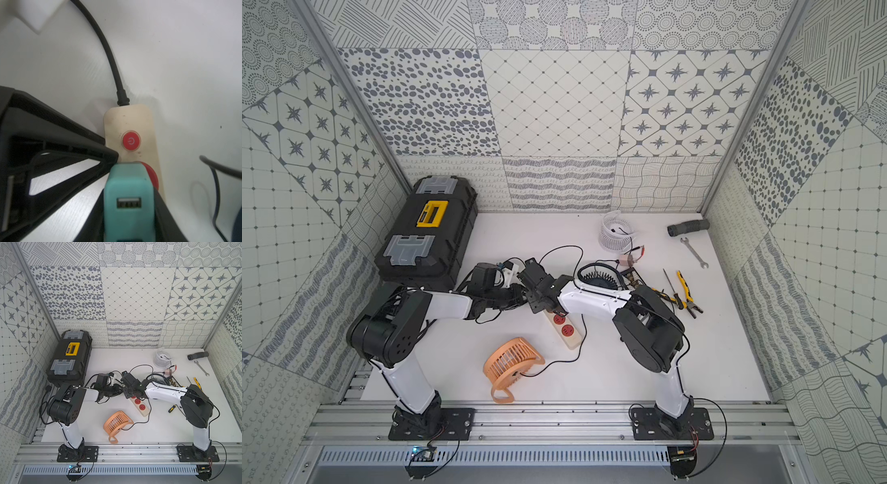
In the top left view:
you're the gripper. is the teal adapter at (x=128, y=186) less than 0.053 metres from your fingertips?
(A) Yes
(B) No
(A)
